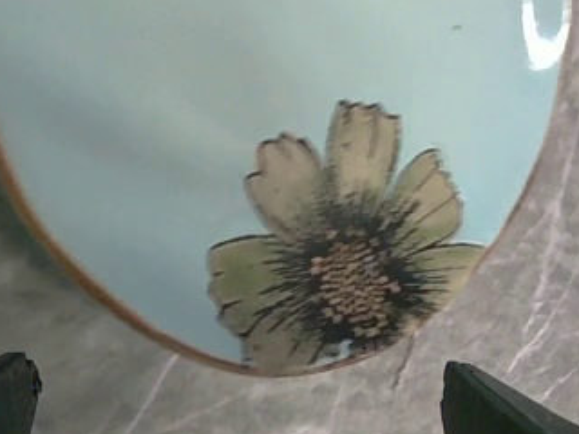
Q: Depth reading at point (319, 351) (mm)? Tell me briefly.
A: The range from the camera to point (319, 351) is 201 millimetres.
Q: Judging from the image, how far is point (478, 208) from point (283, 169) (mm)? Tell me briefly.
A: The 3D distance between point (478, 208) and point (283, 169) comes to 78 millimetres.
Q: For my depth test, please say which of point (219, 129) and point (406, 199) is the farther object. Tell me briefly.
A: Of point (219, 129) and point (406, 199), the more remote from the camera is point (406, 199).
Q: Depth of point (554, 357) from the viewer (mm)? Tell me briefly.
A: Measured from the camera, point (554, 357) is 414 millimetres away.
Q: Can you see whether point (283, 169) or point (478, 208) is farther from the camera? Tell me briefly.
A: Of point (283, 169) and point (478, 208), the one with the larger depth is point (478, 208).
